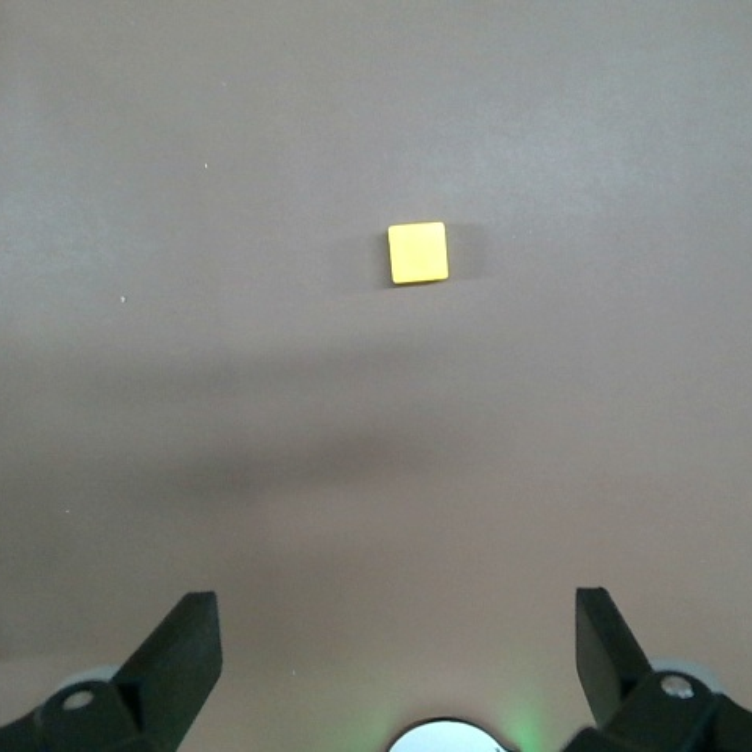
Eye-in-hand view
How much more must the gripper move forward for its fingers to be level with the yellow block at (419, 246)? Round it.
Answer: Approximately 16 in.
